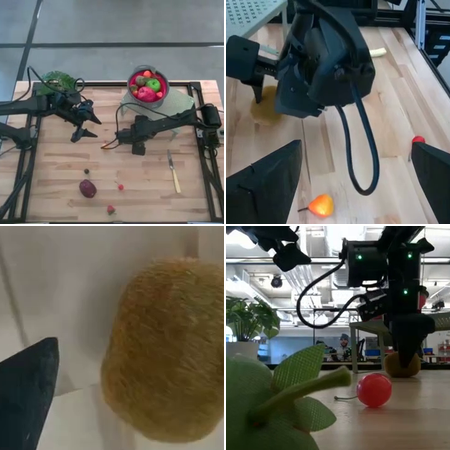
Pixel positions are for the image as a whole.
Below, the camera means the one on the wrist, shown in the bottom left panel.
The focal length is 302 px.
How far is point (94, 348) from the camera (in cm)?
12.8
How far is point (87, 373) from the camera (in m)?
0.132
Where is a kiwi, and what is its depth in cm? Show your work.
Location: (176, 348)
Opposite edges: (153, 439), (202, 261)
Apparent size = sqrt((202 - 153)^2 + (439 - 261)^2) = 185 px
Real size: about 6.6 cm
Depth = focal length * real size / apparent size = 302 * 6.6 / 185 = 10.8 cm
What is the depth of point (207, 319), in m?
0.100
